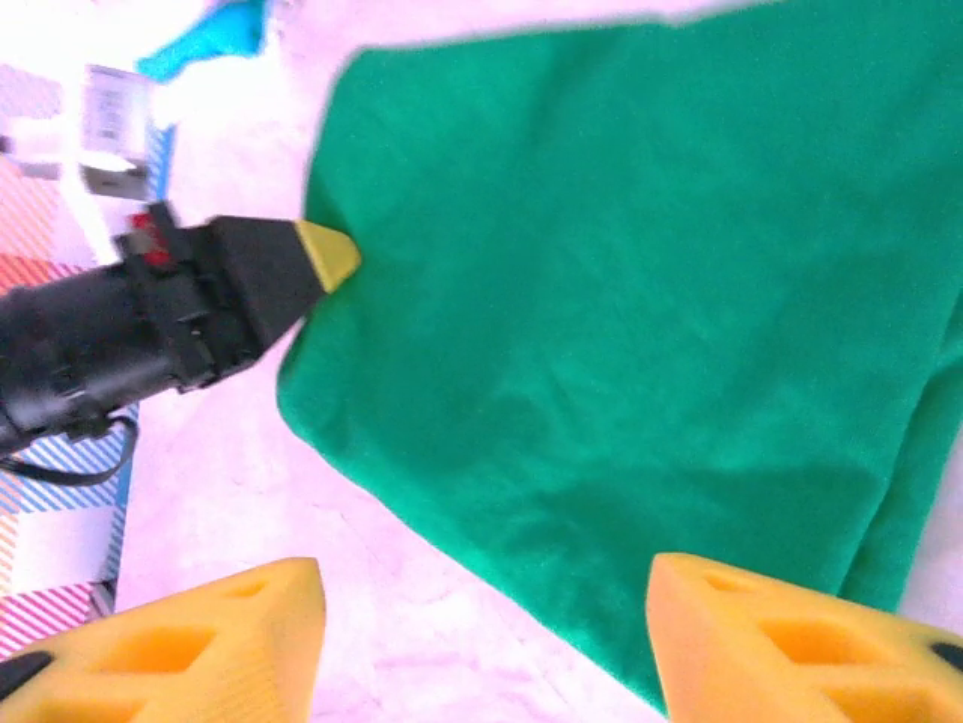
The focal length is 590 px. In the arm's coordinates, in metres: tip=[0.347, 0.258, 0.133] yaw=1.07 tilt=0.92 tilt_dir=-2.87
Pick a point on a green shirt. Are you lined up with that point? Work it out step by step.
Green shirt: at (634, 302)
Where the gripper would land if lowered straight down: (739, 520)
Error right in the picture ~ -0.027 m
Error up in the picture ~ 0.070 m
Picture right, in the arm's axes = (cos(yaw), sin(yaw)) = (cos(1.07), sin(1.07)) = (0.480, 0.877)
Picture up, in the arm's axes = (-sin(yaw), cos(yaw)) = (-0.877, 0.480)
Move = error right * picture right + error up * picture up = -0.027 * (0.480, 0.877) + 0.070 * (-0.877, 0.480) = (-0.074, 0.010) m
Target = tip + move = (0.347, 0.258) + (-0.074, 0.010) = (0.273, 0.268) m
Length of the move = sqrt((-0.074)**2 + 0.010**2) = 0.075 m
Lined up (within 0.02 m)? 0.075 >= 0.02, so no
